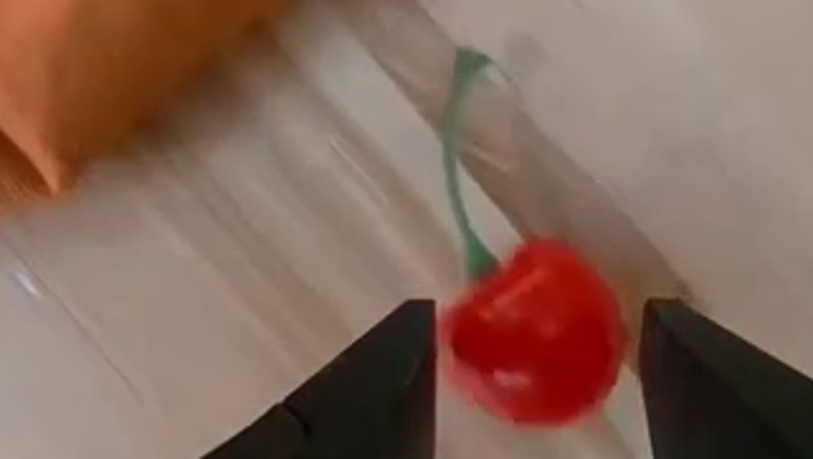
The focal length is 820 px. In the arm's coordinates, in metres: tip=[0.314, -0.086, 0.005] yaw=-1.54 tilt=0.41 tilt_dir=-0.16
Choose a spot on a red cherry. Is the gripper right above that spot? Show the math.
Red cherry: pixel (533, 333)
Where the gripper would land: (552, 341)
Gap right in the image ≈ -0.002 m
Gap up in the image ≈ 0.001 m
Image right, in the arm's axes = (cos(yaw), sin(yaw)) = (cos(-1.54), sin(-1.54)) = (0.031, -1.000)
Image up, in the arm's axes = (-sin(yaw), cos(yaw)) = (1.000, 0.031)
Move = gap right · image right + gap up · image up = -0.002 · (0.031, -1.000) + 0.001 · (1.000, 0.031) = (0.001, 0.002) m
Goal = tip + move = (0.314, -0.086) + (0.001, 0.002) = (0.315, -0.084) m
Distance to move = √(0.001² + 0.002²) = 0.002 m
Lined up (within 0.02 m)? 0.002 < 0.02, so yes
